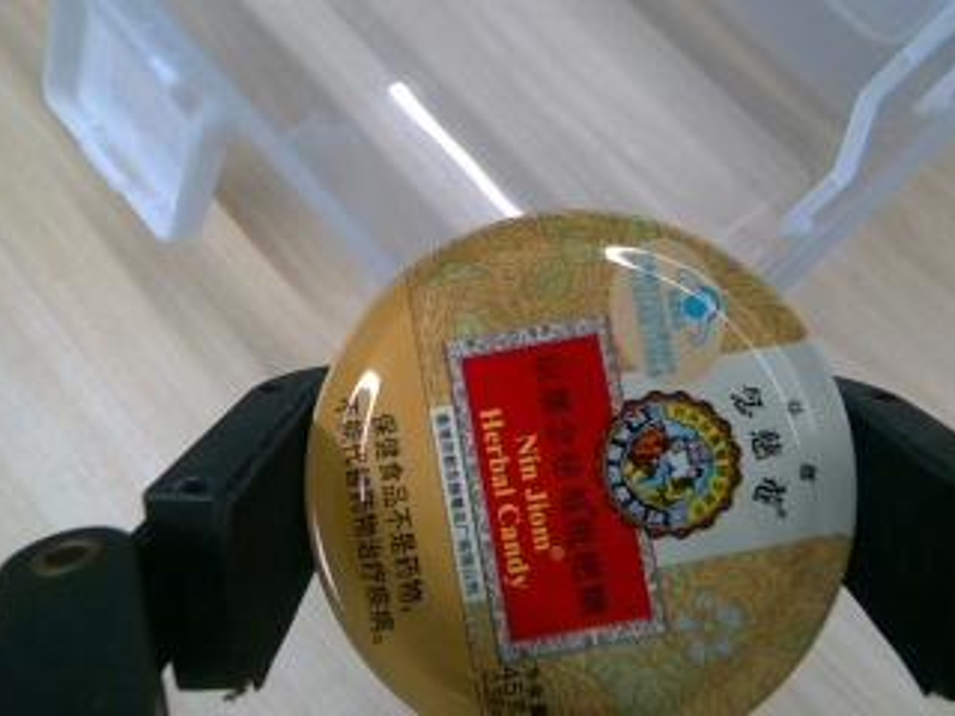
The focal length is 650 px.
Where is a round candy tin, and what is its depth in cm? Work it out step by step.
Pixel: (583, 499)
Edge pixels: (308, 462), (852, 462)
Apparent size = 852 - 308 = 544 px
Real size ~ 5.9 cm
Depth = focal length * real size / apparent size = 650 * 5.9 / 544 = 7.0 cm
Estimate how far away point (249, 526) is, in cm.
6.5
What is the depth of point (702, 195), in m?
0.26
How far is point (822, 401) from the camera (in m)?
0.07
